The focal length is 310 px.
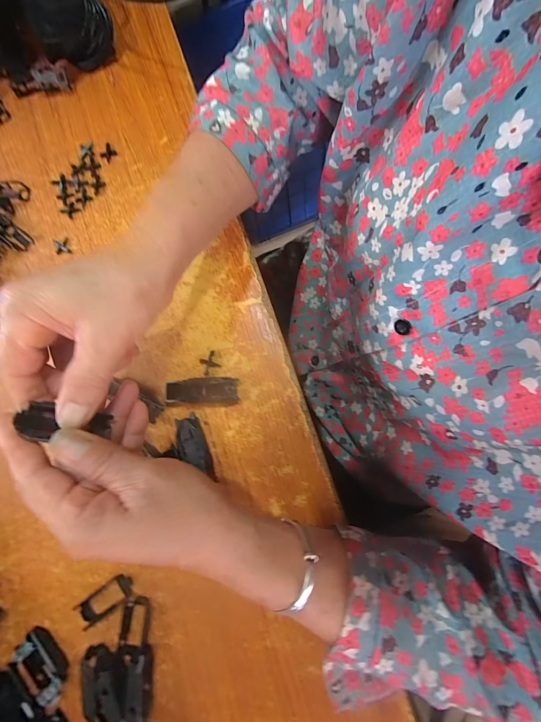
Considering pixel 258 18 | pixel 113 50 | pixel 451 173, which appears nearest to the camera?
pixel 451 173

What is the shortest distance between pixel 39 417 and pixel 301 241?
0.409 meters

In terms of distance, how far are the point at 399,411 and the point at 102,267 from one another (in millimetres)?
251

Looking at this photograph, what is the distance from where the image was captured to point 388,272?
8.09 inches

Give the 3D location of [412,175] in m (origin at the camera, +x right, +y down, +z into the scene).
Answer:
(0.086, -0.113, 0.187)

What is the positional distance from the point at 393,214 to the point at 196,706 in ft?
1.345

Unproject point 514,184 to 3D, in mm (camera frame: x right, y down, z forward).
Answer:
(109, -79, 138)

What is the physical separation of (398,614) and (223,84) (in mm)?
376

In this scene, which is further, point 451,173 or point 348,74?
point 348,74

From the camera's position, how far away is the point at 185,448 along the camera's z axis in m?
0.272

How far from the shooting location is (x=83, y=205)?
0.333 m

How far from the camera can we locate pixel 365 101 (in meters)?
0.187

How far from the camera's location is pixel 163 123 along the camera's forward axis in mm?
334

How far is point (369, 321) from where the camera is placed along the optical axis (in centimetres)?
24.5

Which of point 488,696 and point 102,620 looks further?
point 102,620

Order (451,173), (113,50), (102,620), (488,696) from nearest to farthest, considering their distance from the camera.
(451,173) < (488,696) < (102,620) < (113,50)

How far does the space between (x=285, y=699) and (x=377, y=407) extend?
25.3cm

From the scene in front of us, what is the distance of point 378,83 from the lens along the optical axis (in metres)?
0.175

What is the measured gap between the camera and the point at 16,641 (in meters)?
0.279

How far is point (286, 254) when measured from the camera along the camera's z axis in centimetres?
48.6

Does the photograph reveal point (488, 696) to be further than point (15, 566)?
No

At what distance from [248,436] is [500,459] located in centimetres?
18.7

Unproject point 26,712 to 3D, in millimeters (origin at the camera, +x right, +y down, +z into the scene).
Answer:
(-208, 300, 263)
